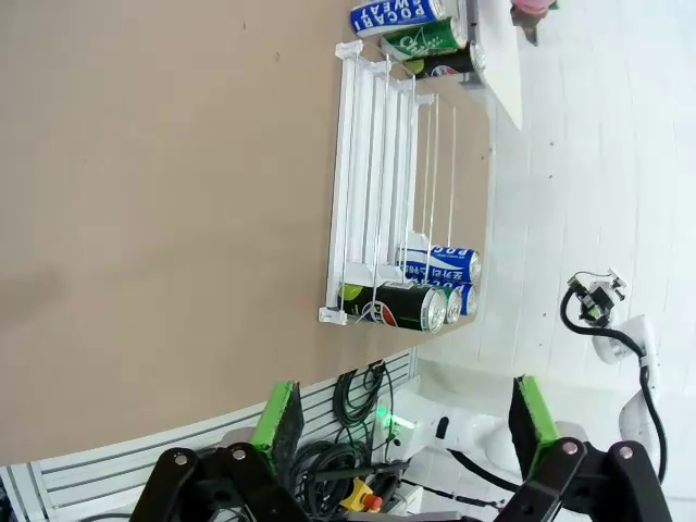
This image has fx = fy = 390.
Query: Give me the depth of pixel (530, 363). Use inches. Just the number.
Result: 72
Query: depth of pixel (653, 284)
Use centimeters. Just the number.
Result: 147
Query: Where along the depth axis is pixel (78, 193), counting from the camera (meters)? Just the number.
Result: 0.26
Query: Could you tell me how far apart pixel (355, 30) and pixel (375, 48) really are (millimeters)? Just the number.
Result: 58
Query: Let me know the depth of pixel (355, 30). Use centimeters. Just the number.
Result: 50
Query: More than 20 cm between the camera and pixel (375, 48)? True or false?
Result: true
